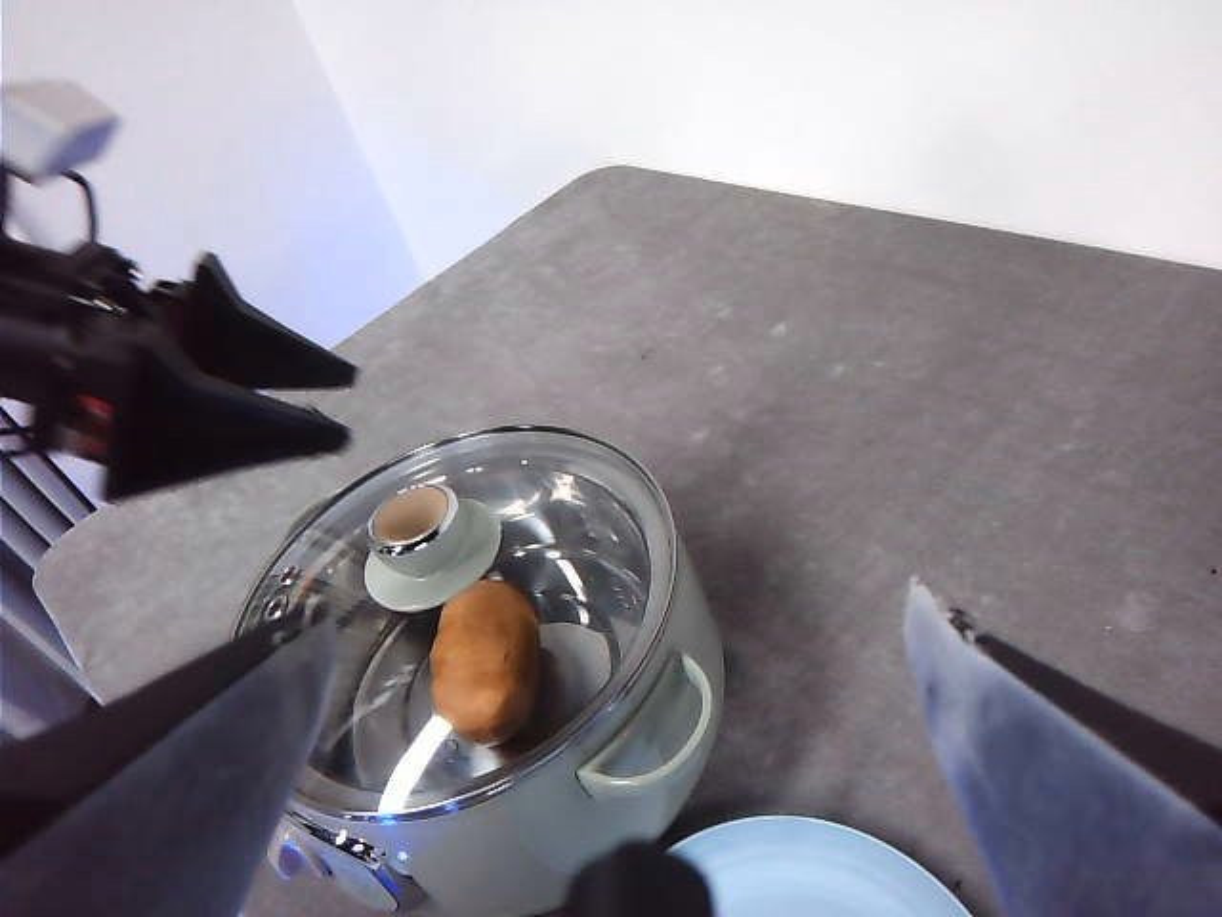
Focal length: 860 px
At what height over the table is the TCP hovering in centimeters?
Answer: 34.6
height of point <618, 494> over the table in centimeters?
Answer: 11.7
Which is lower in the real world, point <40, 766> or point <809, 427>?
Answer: point <809, 427>
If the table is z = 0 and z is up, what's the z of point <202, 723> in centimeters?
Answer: 39.0
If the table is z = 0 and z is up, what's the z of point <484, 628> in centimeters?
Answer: 10.1
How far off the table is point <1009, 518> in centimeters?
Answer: 0.0
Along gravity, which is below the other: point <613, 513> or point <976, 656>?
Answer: point <613, 513>
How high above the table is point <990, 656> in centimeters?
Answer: 36.3
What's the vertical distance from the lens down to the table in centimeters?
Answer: 45.3
